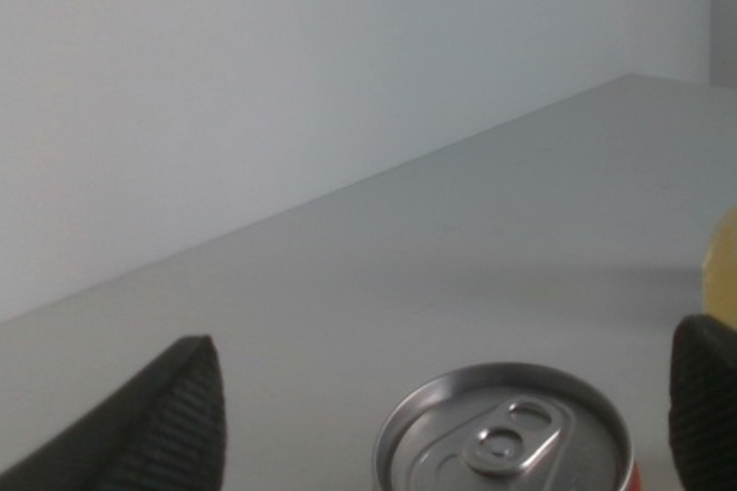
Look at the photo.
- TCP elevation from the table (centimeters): 19
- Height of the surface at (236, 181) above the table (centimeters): 4
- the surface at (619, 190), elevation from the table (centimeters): 0
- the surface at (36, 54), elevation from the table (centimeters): 17
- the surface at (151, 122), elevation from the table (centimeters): 11
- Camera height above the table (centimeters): 27
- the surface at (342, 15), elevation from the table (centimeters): 15
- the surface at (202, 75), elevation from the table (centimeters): 13
